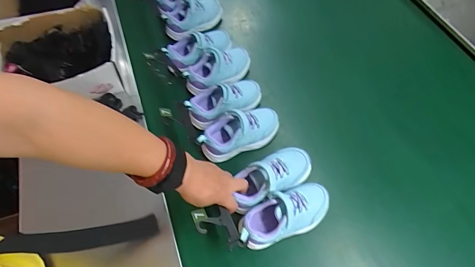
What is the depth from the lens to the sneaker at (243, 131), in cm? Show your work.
Edges: (200, 146), (278, 117)
Actual size across the line of sight ≈ 16.2 cm
Size in pixels = sqrt((278 - 200)^2 + (146 - 117)^2) = 83 px
Focal length ≈ 300 px
Distance = focal length * actual size / size in pixels = 300 * 16.2 / 83 = 58.6 cm
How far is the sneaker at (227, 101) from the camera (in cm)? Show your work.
Edges: (189, 116), (259, 86)
Actual size across the line of sight ≈ 15.8 cm
Size in pixels = sqrt((259 - 189)^2 + (116 - 86)^2) = 76 px
Distance = focal length * actual size / size in pixels = 300 * 15.8 / 76 = 62.4 cm
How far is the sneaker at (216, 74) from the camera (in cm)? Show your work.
Edges: (183, 75), (248, 54)
Actual size across the line of sight ≈ 15.0 cm
Size in pixels = sqrt((248 - 183)^2 + (75 - 54)^2) = 68 px
Distance = focal length * actual size / size in pixels = 300 * 15.0 / 68 = 66.2 cm
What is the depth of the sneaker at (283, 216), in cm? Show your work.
Edges: (238, 232), (329, 197)
Actual size across the line of sight ≈ 16.3 cm
Size in pixels = sqrt((329 - 238)^2 + (232 - 197)^2) = 97 px
Distance = focal length * actual size / size in pixels = 300 * 16.3 / 97 = 50.4 cm
